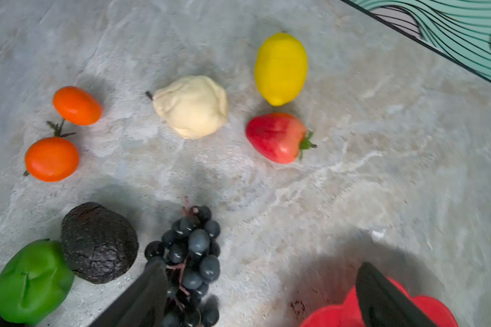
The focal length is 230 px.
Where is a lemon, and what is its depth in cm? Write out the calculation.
Position in the image: (281, 68)
Edge pixels: (255, 65), (306, 74)
Size in pixels = sqrt((306 - 255)^2 + (74 - 65)^2) = 52 px
Real size ≈ 6.3 cm
Depth = focal length * real size / size in pixels = 230 * 6.3 / 52 = 27.9 cm
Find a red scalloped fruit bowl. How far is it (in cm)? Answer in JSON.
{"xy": [334, 322], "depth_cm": 24.8}
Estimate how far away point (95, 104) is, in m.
0.26
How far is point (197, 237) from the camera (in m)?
0.21
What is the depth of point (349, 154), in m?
0.34
